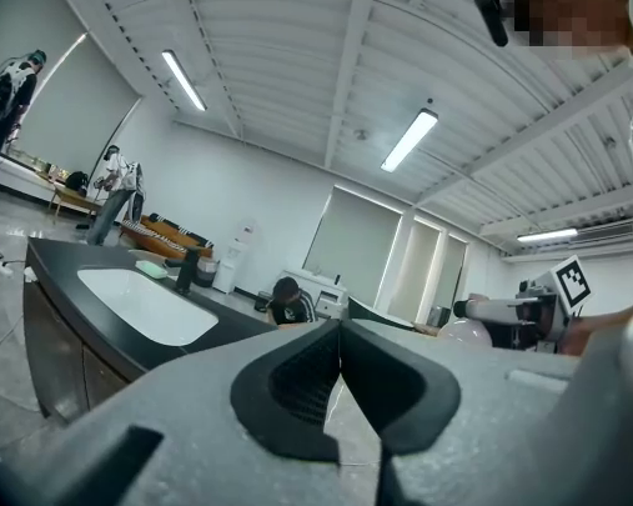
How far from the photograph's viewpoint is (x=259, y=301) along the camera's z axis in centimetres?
302.6

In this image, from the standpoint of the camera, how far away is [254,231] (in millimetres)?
3401

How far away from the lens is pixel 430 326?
142.69 inches

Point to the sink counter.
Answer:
(126,320)

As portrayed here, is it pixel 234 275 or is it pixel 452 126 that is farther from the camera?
pixel 234 275

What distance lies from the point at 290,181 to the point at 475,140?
3.149 meters

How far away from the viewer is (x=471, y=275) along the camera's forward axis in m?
3.608

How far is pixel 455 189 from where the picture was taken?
93.37 inches

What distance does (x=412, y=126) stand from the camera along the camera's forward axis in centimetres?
146.4

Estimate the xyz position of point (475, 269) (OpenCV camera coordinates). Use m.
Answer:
(3.750, 0.501, 3.619)

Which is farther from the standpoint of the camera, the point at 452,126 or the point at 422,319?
the point at 422,319

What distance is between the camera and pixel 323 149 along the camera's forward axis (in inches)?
122.27

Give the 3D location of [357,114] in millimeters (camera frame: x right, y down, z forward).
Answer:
(495, -1771, 1982)

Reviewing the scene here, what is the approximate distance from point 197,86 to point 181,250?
2831 mm

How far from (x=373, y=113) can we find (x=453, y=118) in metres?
0.954

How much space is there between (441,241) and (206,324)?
4.432 meters

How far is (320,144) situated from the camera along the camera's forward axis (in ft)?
9.763
